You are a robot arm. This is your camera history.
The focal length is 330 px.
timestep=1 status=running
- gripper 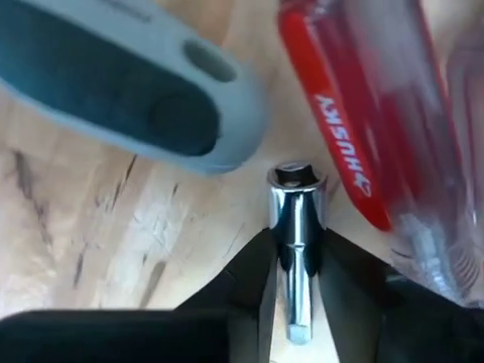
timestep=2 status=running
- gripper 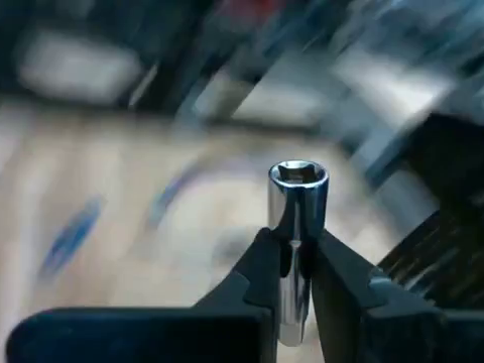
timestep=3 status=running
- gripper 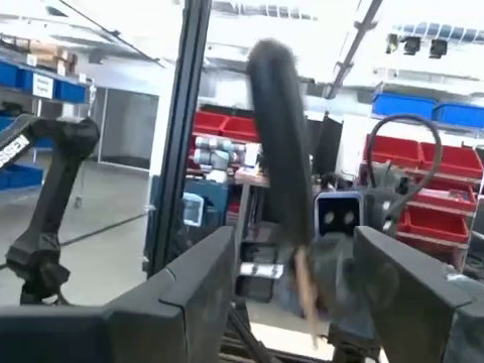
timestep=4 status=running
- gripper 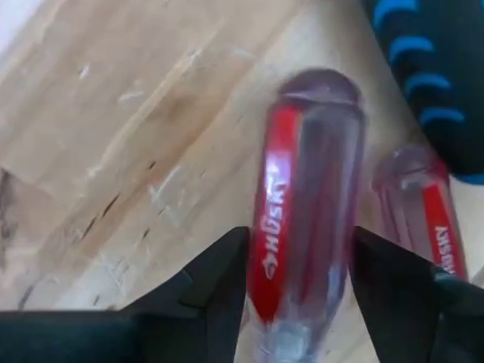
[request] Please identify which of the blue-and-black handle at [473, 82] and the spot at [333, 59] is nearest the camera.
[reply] blue-and-black handle at [473, 82]
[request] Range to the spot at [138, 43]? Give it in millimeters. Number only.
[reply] 86
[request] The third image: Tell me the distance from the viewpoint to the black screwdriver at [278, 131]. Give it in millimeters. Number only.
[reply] 168
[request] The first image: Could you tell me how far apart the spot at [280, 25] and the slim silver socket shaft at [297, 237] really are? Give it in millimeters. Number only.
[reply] 55
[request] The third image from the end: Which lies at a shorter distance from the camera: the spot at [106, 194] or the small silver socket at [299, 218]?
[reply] small silver socket at [299, 218]
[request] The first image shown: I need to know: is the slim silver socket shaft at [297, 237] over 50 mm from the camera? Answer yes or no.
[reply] Yes.
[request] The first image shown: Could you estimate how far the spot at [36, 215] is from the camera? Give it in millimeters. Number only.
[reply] 93
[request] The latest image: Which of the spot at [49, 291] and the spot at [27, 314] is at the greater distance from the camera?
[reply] spot at [49, 291]
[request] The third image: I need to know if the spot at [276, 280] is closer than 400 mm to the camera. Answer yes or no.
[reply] Yes.
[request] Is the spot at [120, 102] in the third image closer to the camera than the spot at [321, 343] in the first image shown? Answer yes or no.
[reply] No.
